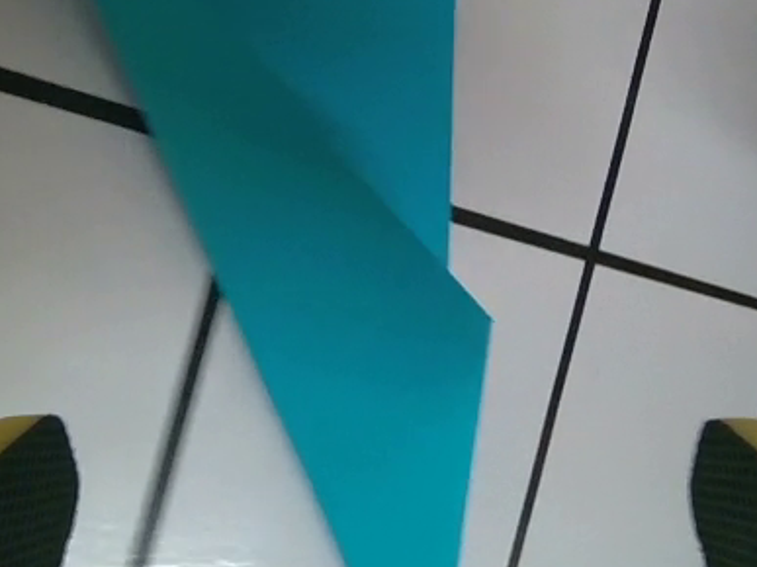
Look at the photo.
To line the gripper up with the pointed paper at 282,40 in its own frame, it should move 2 centimetres to the left and 3 centimetres up.
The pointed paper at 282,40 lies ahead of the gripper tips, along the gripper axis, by 7 centimetres.
